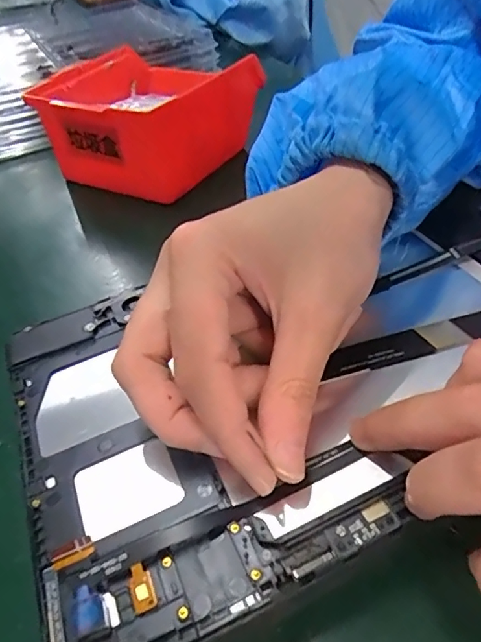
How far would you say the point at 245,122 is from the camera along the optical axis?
38.4cm

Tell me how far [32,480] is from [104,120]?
24.3 centimetres

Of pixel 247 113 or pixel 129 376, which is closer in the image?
pixel 129 376

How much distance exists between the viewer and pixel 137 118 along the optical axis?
12.49 inches

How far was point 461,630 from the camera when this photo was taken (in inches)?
5.73

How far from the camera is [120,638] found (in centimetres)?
13.3

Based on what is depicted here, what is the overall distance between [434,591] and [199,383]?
95 millimetres

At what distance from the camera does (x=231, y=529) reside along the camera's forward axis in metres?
0.151

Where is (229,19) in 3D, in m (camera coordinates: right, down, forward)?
(-0.014, -0.363, 0.605)

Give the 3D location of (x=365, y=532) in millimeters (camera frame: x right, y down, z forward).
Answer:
(36, 61, 145)

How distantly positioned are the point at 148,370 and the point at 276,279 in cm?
5.2

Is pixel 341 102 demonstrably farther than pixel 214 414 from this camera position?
Yes

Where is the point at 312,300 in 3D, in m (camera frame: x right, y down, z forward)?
(0.024, -0.007, 0.166)

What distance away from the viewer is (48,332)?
228mm

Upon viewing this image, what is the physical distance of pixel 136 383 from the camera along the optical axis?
167mm

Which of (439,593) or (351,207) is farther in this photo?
(351,207)

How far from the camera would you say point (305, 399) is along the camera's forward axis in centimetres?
16.1

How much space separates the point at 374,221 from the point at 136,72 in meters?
0.328

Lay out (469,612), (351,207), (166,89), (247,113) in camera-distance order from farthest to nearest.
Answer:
(166,89), (247,113), (351,207), (469,612)

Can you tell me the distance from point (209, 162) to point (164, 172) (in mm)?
40

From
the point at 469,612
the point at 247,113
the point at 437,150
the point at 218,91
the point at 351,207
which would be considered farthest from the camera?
the point at 247,113

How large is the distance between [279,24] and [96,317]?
537 millimetres

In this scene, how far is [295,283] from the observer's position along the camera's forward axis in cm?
16.6
